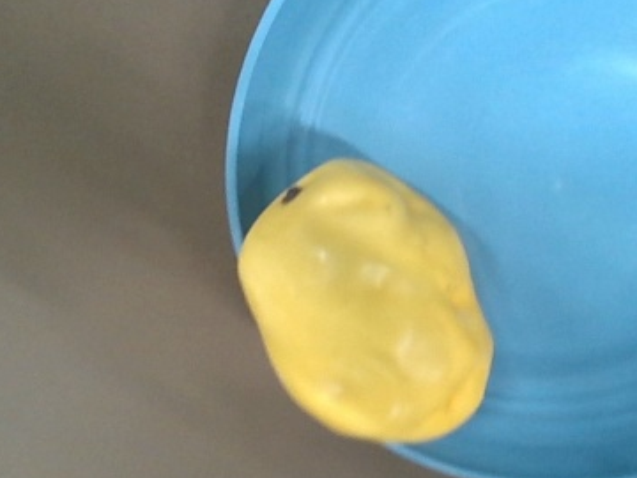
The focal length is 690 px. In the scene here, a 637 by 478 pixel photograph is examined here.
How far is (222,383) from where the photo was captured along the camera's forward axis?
258 mm

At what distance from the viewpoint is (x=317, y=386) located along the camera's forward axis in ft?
0.607

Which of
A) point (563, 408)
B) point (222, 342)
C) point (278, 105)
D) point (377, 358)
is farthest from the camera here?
point (222, 342)

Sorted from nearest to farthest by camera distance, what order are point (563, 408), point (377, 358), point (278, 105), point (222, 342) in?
point (377, 358)
point (278, 105)
point (563, 408)
point (222, 342)

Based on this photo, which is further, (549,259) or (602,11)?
(549,259)

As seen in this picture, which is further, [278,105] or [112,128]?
[112,128]

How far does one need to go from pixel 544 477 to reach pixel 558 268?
7.1 centimetres

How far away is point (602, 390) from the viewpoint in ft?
0.740

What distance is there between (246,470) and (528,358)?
0.120 m

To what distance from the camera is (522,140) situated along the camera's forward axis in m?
0.208

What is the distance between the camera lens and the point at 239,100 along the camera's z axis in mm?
196

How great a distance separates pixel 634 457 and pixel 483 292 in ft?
0.245

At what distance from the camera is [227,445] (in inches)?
10.53

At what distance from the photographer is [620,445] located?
0.725ft

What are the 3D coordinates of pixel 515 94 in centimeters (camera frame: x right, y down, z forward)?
(5.9, -4.3, 20.4)

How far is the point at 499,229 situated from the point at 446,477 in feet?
0.339

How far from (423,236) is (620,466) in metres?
0.112

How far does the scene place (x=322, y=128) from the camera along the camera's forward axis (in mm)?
212

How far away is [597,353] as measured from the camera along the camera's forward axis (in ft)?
0.737

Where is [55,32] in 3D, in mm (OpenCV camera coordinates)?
(-82, -65, 224)

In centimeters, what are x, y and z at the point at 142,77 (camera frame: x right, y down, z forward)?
(-5.6, -5.1, 22.5)

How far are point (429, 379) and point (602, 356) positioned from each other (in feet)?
0.256
